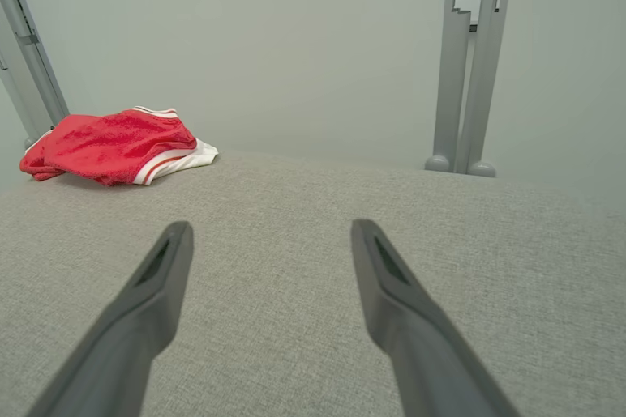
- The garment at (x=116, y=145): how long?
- about 25.3cm
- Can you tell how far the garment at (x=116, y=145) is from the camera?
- about 49.5cm
